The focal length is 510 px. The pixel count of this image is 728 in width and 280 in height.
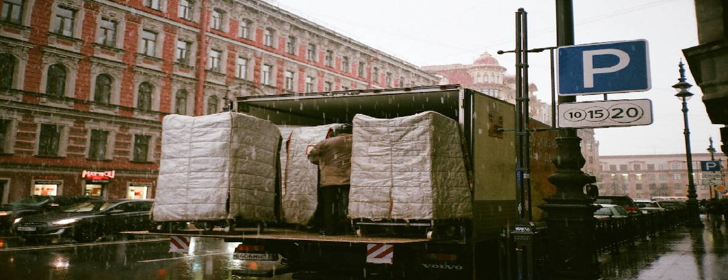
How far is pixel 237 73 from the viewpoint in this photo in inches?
1389

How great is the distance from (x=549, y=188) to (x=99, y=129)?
2531cm

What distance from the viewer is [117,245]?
14.5m

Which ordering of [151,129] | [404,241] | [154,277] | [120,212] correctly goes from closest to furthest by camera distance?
1. [404,241]
2. [154,277]
3. [120,212]
4. [151,129]

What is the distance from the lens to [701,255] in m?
11.6

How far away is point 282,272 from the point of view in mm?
7168

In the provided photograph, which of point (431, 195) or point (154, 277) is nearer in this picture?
point (431, 195)

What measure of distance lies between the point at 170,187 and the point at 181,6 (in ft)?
92.3

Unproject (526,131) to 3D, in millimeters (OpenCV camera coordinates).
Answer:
(2299, -116, 7285)

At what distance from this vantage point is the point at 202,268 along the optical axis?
387 inches

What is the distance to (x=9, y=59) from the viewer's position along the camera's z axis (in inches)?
985

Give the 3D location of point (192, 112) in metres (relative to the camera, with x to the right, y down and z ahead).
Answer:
(-10.80, -1.74, 32.28)

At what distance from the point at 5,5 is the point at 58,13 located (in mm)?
2282

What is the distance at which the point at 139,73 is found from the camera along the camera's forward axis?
97.4 ft

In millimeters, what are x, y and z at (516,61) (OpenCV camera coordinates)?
(2242, -1159, 7559)

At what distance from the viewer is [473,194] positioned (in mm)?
6836

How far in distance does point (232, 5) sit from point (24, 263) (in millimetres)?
27411

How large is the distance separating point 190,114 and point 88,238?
59.4ft

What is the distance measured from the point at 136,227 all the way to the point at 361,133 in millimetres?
12144

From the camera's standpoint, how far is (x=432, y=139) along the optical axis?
6.53 metres

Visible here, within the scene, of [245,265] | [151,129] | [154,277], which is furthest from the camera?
[151,129]

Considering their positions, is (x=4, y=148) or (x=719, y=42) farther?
(x=4, y=148)

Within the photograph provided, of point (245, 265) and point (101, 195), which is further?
point (101, 195)
